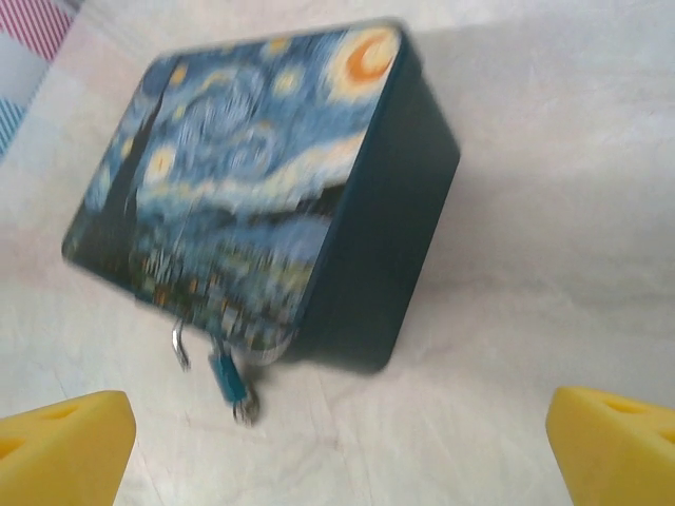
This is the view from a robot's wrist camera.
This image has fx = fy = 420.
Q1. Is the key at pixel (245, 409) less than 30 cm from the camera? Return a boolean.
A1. true

